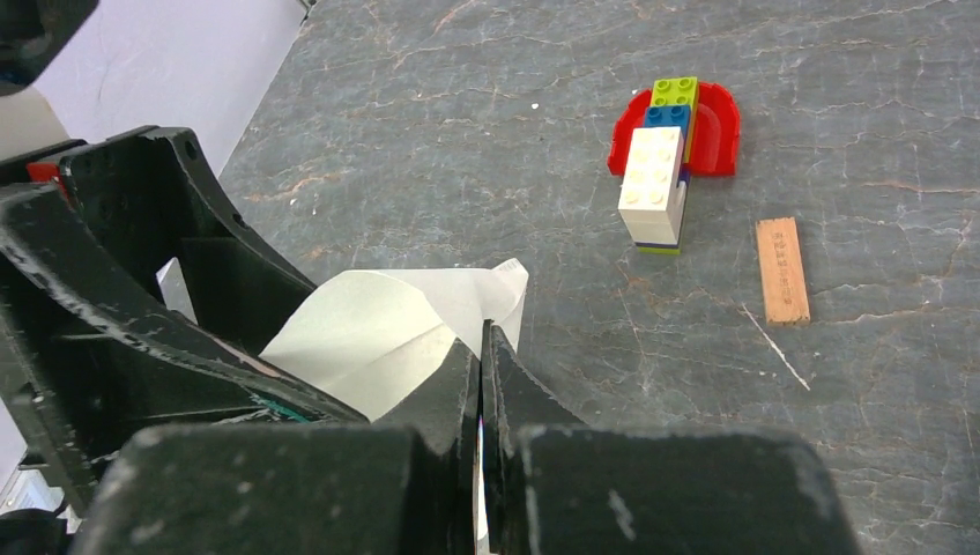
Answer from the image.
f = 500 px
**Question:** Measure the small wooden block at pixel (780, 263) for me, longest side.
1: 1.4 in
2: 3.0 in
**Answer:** 2

